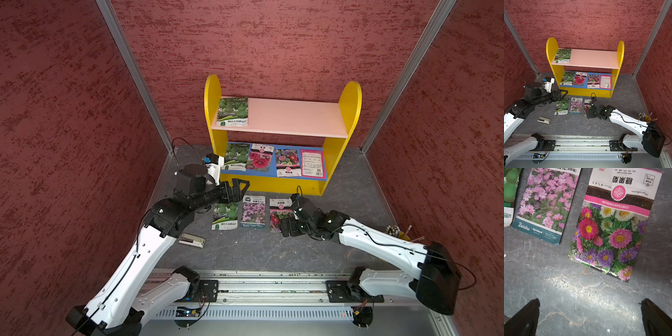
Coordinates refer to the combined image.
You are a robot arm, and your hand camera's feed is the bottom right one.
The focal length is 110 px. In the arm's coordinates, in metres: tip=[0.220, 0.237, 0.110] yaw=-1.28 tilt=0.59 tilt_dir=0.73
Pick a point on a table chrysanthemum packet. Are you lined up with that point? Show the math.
Table chrysanthemum packet: pixel (615, 222)
Going straight down, the gripper lands at: (604, 278)
Gap right in the picture ≈ 0.019 m
Gap up in the picture ≈ 0.089 m
Picture right, in the arm's axes = (cos(yaw), sin(yaw)) = (cos(-1.28), sin(-1.28)) = (0.287, -0.958)
Picture up, in the arm's axes = (-sin(yaw), cos(yaw)) = (0.958, 0.287)
Move = gap right · picture right + gap up · picture up = 0.019 · (0.287, -0.958) + 0.089 · (0.958, 0.287) = (0.091, 0.007) m
Target = tip + move = (0.220, 0.237) + (0.091, 0.007) = (0.311, 0.244) m
Length of the move = √(0.091² + 0.007²) = 0.091 m
Lined up (within 0.02 m)? 0.091 ≥ 0.02, so no
